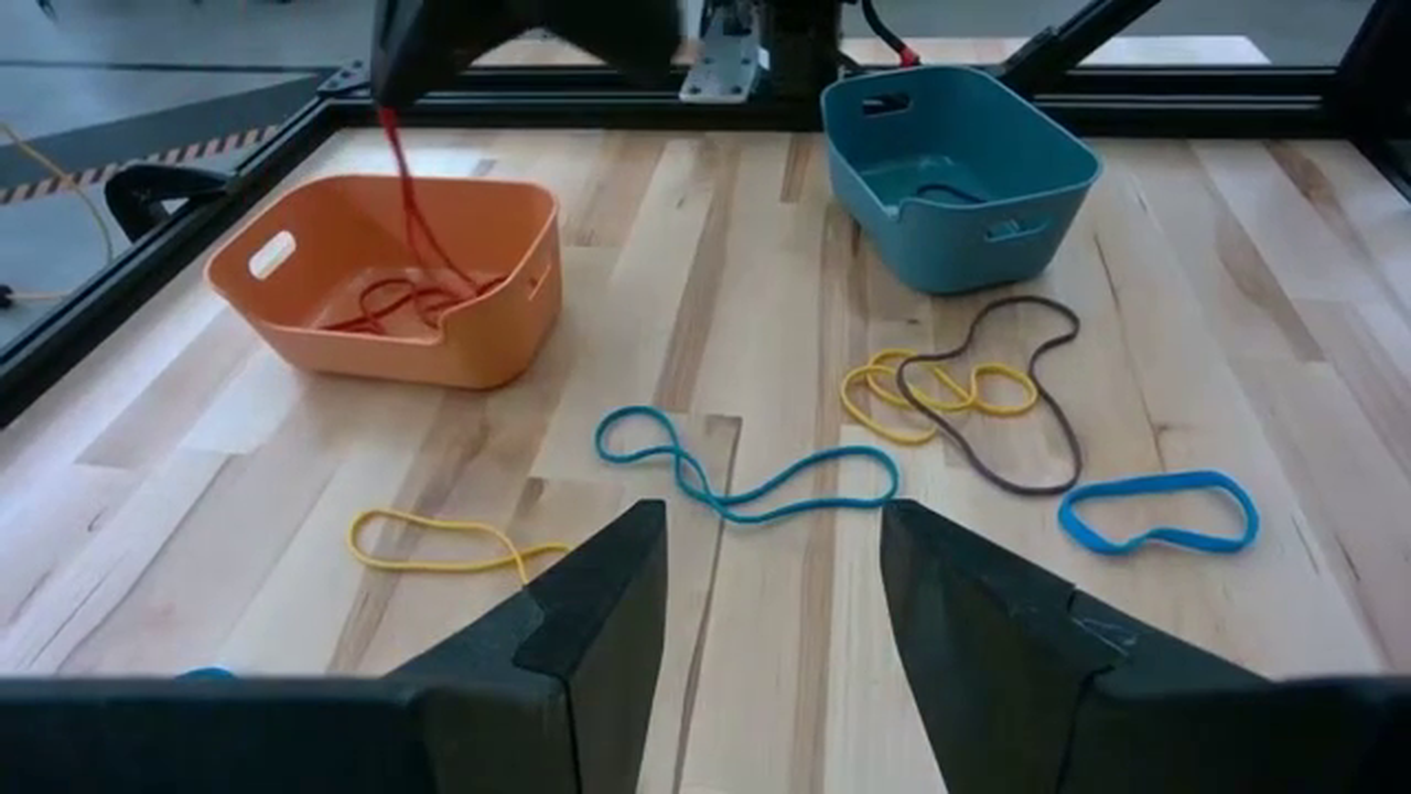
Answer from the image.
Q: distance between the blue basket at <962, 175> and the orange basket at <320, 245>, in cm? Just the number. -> 38.0
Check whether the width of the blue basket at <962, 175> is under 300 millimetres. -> Yes.
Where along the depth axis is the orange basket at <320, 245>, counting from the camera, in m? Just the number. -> 0.387
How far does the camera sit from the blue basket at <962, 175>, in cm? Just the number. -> 44.7
